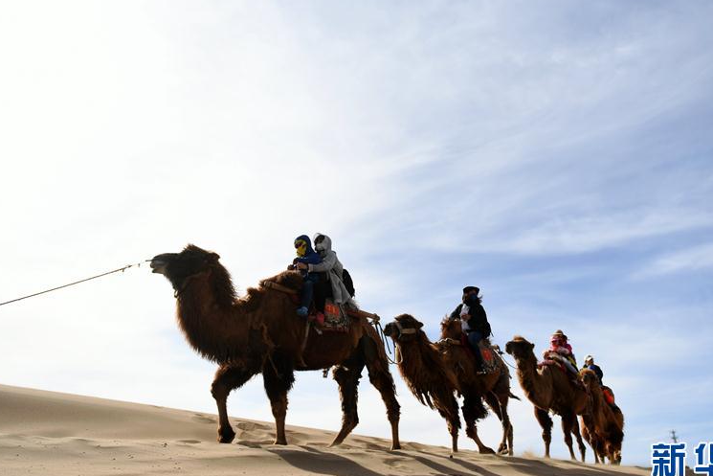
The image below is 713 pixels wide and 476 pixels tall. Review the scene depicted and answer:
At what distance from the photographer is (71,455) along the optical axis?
22.1 feet

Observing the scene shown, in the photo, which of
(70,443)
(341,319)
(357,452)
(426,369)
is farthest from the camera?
(426,369)

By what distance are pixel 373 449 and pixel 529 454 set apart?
4706mm

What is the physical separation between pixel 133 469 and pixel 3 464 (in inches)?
41.7

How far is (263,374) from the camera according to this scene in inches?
387

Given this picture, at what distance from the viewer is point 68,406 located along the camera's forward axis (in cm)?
1225

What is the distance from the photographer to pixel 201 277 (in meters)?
9.60

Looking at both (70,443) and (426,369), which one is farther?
(426,369)

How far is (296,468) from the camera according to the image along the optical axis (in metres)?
7.40

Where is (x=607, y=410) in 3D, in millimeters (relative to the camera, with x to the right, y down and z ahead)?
(6942, 4779, 19279)

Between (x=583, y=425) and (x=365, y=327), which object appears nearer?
(x=365, y=327)

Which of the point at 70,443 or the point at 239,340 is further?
the point at 239,340

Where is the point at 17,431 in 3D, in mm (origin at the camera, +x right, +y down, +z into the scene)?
(-4800, 2745, 10046)

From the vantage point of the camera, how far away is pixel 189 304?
9.44m

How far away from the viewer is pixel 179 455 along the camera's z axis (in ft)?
23.9

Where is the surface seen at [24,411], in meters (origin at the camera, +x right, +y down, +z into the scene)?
(-5.34, 2.80, 11.41)

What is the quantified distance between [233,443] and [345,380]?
9.97 ft

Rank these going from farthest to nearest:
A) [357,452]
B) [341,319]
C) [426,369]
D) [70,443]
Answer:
[426,369]
[341,319]
[357,452]
[70,443]

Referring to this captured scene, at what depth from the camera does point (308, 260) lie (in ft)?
35.3

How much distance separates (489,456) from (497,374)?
147 inches

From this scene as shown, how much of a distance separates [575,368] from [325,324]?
926cm

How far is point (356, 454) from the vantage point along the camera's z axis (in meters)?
8.93

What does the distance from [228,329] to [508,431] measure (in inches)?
320
